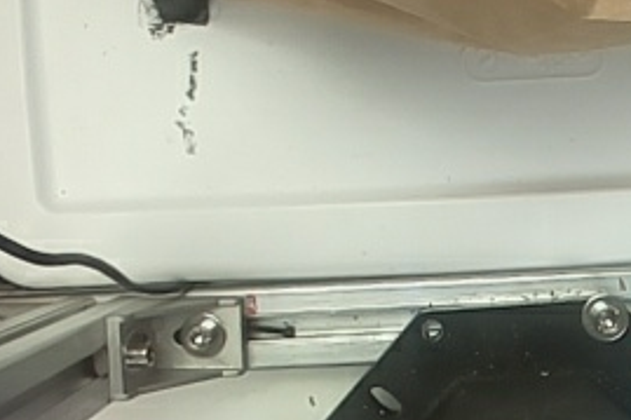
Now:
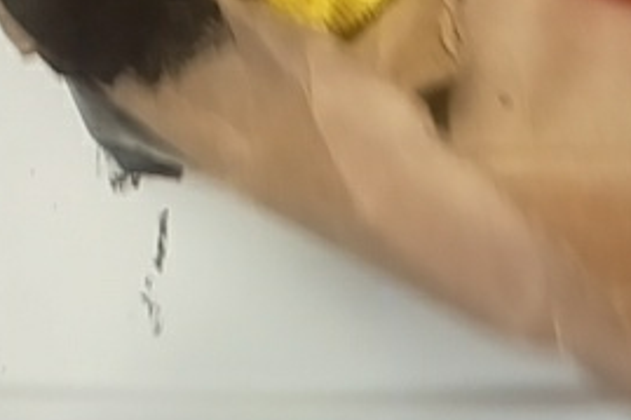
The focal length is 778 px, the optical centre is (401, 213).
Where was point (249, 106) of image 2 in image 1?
out of view
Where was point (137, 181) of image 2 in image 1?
[172, 29]
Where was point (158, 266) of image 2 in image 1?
[190, 97]
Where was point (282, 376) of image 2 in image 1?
[295, 185]
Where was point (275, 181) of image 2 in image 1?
out of view
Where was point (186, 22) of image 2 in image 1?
out of view
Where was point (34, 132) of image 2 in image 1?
out of view
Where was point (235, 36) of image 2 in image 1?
out of view
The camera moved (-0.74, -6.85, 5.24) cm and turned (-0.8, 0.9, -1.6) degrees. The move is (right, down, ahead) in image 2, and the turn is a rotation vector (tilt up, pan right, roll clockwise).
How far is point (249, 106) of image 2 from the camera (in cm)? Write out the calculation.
Same point in image 1: out of view, so can't triangulate
Estimated depth ≈ 10.7 cm
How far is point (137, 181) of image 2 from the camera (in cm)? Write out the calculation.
Same point in image 1: (172, 29)
Lens distortion: small
Corrected for the turn = (172, 29) rotated by (0.8, -0.9, 1.6) degrees = (163, 10)
Parallax in y = 10 - 181 = -171 px
Pixels from centre = 10 - 213 = -203 px
Depth = (focal length · move down - pixels from centre · move ahead) / parallax = (778 · (-6.85) - (-203) · 5.24) / (-171) = (-5329.3 - (-1063.72)) / (-171) = -4265.58 / (-171) = 24.9 cm
